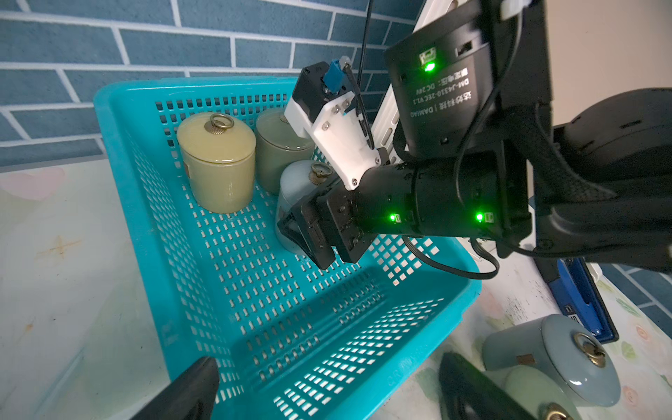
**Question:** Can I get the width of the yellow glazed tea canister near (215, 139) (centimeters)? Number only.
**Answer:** 7.7

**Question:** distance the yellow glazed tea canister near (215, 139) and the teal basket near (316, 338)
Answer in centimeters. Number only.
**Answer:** 22.9

